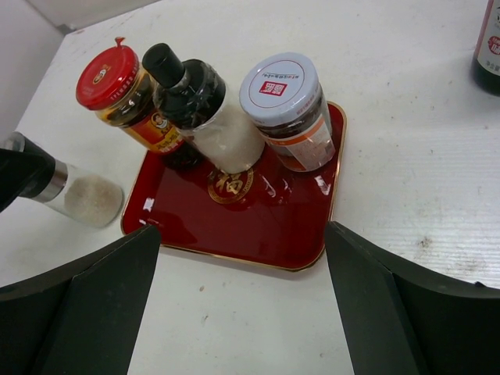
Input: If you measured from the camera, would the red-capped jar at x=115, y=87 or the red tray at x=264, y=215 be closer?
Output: the red-capped jar
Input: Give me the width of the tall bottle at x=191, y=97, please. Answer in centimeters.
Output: 5.5 cm
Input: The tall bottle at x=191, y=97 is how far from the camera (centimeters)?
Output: 24.1 cm
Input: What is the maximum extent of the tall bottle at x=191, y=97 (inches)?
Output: 5.6 in
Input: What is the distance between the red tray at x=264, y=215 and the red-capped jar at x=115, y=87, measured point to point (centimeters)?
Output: 17.2 cm
